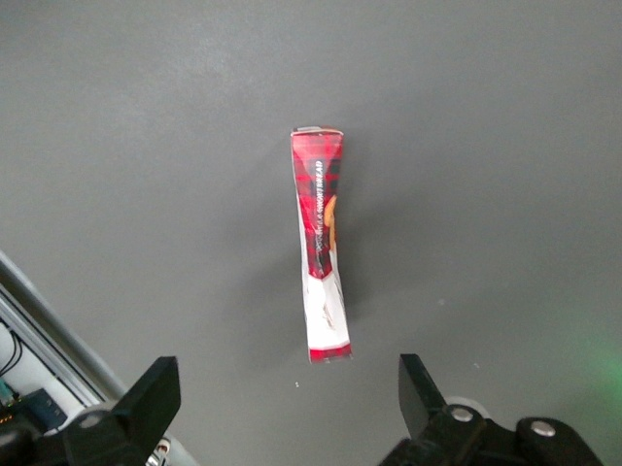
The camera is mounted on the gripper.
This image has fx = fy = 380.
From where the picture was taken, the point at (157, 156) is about 38.6cm away.
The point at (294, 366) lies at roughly 47.7cm from the camera.
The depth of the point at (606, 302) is 49.1cm.
